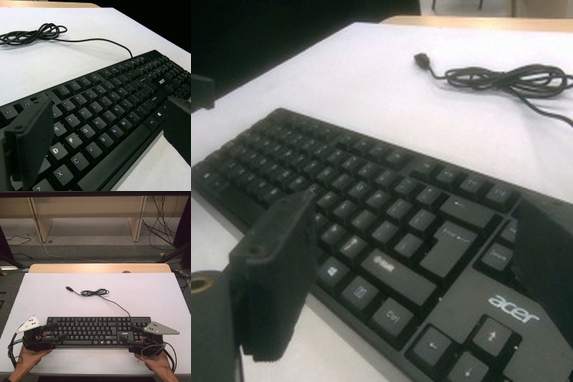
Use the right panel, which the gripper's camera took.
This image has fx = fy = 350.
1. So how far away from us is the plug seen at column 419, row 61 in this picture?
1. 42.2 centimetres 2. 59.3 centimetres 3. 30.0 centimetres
1.
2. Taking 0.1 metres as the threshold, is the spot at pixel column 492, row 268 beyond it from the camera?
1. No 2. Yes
2.
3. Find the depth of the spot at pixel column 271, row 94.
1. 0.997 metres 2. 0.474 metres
2.
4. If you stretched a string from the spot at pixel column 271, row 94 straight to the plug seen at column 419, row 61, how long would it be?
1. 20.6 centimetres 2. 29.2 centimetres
1.
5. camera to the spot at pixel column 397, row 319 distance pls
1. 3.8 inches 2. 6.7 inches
2.
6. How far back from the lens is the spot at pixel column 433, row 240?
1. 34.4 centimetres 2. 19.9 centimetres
2.
